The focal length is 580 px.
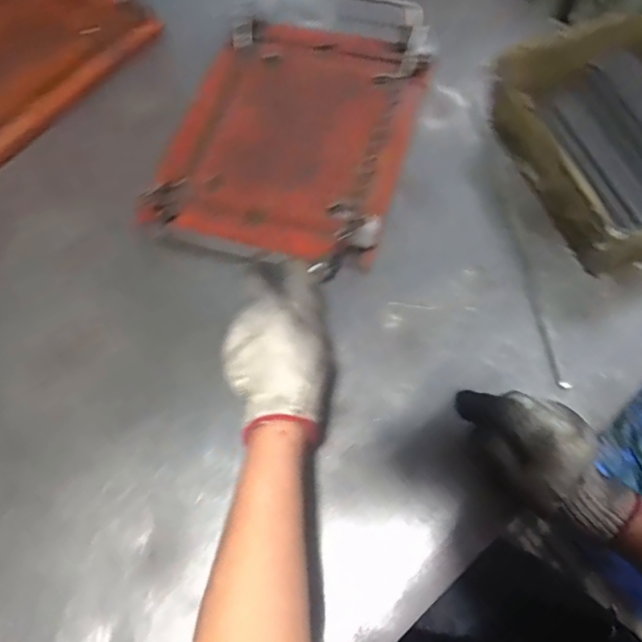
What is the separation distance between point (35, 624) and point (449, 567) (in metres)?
0.322

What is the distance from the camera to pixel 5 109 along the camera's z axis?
704 mm

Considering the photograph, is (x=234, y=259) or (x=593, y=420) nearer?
(x=593, y=420)

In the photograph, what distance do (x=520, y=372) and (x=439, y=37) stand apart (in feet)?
1.413

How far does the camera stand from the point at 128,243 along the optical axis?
2.050 feet

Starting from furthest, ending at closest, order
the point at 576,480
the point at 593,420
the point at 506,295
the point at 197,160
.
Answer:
the point at 197,160 > the point at 506,295 > the point at 593,420 > the point at 576,480

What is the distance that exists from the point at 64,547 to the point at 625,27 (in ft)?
2.372

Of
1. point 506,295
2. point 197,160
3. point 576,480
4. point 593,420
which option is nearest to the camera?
point 576,480

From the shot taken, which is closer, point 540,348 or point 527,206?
point 540,348

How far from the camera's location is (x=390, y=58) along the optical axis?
67.3 cm

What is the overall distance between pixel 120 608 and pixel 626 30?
71.9cm

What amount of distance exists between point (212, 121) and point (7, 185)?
0.713 ft

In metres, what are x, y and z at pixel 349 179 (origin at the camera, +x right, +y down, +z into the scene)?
(0.030, -0.145, 0.598)

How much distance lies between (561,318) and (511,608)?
28.2 centimetres

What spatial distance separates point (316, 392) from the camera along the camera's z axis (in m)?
0.416

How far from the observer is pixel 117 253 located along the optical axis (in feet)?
2.048

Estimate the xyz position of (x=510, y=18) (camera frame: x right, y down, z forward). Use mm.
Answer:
(220, -350, 667)

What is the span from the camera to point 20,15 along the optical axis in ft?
2.579

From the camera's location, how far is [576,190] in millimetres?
505

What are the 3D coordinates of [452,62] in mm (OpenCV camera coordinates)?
(157, -305, 686)

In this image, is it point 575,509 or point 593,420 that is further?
point 593,420

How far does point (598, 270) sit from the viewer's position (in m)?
0.529

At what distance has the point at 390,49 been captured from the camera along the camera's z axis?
673mm
